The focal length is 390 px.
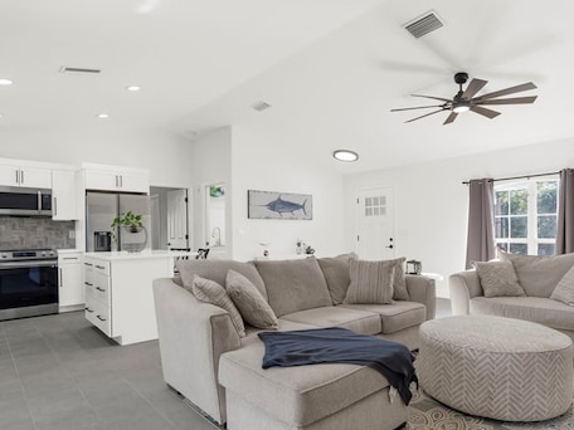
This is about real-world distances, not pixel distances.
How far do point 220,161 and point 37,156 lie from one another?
266 cm

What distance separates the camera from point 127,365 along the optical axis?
11.1ft

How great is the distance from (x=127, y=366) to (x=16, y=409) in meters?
0.85

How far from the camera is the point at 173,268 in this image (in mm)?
4563

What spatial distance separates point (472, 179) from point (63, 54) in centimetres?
548

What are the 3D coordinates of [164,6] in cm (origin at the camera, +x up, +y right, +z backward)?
(145, -85, -291)

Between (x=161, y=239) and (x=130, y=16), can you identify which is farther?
(x=161, y=239)

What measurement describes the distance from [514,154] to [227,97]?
4273 mm

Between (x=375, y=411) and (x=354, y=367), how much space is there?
303 millimetres

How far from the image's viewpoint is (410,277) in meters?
3.76

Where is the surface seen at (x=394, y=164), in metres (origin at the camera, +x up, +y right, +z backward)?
(0.94, 2.01, -7.13)

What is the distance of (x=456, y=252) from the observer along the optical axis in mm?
6206

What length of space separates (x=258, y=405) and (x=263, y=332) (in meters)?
0.68

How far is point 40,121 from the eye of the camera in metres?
5.66

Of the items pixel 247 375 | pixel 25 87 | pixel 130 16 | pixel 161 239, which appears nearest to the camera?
pixel 247 375

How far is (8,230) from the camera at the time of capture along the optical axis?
5926mm

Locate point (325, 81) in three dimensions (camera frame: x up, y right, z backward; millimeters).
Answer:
(1609, 480, -4764)

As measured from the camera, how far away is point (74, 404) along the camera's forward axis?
8.68 feet

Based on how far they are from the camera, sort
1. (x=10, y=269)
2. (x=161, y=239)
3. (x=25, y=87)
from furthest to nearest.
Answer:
(x=161, y=239)
(x=10, y=269)
(x=25, y=87)

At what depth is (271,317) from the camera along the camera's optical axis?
105 inches

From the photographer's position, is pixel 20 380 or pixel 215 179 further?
pixel 215 179

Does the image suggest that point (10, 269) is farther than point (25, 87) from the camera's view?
Yes

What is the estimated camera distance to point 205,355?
2199 millimetres
